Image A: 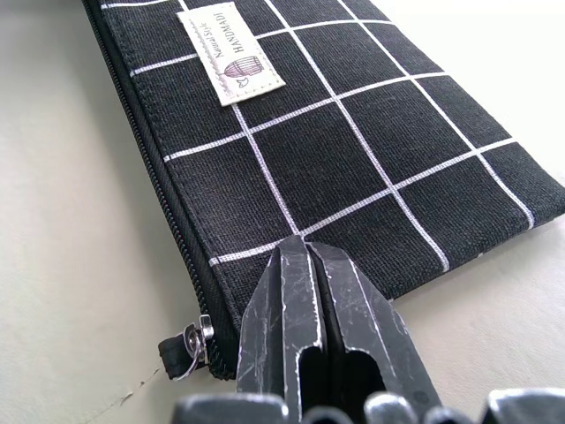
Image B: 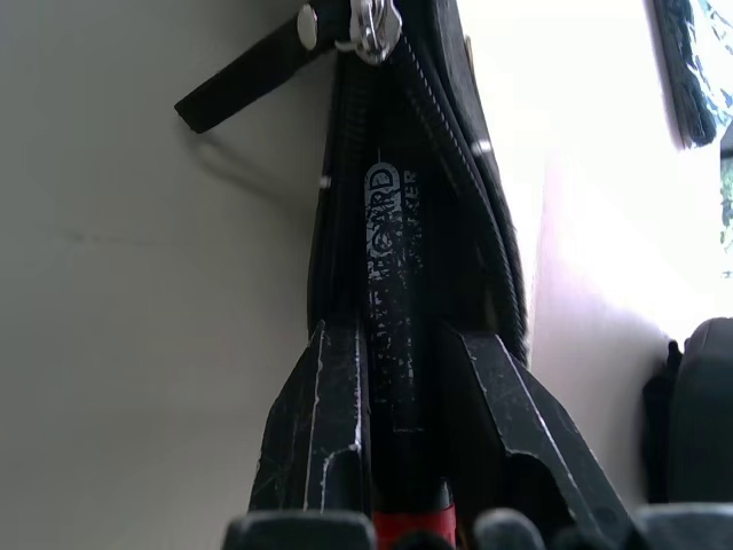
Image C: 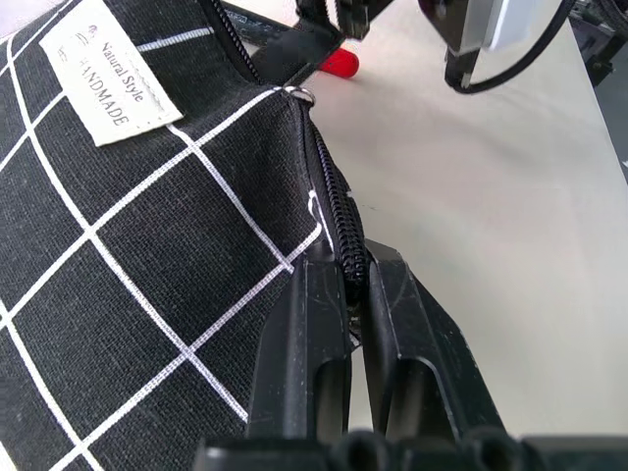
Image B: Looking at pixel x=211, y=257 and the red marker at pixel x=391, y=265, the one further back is pixel x=211, y=257.
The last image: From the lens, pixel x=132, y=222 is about 10 cm away.
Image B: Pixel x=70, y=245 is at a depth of 11 cm.
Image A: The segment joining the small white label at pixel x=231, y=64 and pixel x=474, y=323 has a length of 13 cm.
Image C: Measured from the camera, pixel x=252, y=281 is 10 cm away.
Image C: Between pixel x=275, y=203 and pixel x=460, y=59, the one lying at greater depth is pixel x=460, y=59.
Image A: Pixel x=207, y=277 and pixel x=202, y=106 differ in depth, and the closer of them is pixel x=207, y=277.
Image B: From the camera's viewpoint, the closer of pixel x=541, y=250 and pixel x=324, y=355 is pixel x=324, y=355.
